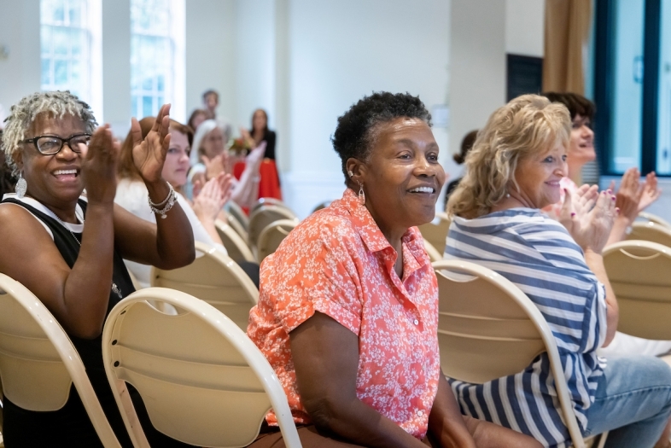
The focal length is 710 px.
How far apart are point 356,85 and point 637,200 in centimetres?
633

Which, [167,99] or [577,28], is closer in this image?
[577,28]

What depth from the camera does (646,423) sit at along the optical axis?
1823 mm

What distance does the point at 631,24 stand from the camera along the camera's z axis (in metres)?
6.52

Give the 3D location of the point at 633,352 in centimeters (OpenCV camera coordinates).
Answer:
(94, 41, 224)

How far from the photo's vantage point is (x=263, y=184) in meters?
8.23

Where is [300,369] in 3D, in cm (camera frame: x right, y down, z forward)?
(-6, 25, 122)

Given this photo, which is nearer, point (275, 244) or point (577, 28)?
point (275, 244)

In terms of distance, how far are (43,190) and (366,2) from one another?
756 cm

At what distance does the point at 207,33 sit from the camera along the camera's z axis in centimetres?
1012

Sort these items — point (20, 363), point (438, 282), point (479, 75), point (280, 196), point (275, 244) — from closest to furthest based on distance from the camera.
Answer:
point (20, 363) → point (438, 282) → point (275, 244) → point (479, 75) → point (280, 196)

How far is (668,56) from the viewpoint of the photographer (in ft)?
20.1

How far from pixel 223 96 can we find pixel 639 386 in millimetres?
9166

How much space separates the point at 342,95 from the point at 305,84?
634mm

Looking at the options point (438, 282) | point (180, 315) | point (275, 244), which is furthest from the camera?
point (275, 244)

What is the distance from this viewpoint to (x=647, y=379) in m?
1.79

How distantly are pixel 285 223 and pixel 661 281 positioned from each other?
136 cm

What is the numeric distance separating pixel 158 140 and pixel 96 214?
0.85ft

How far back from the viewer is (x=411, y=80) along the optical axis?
8289 mm

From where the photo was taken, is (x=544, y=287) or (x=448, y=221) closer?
(x=544, y=287)

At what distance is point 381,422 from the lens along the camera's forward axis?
1273 millimetres

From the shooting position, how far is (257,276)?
2.74 metres

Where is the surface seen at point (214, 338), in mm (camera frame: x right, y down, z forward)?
(-185, 175, 1085)
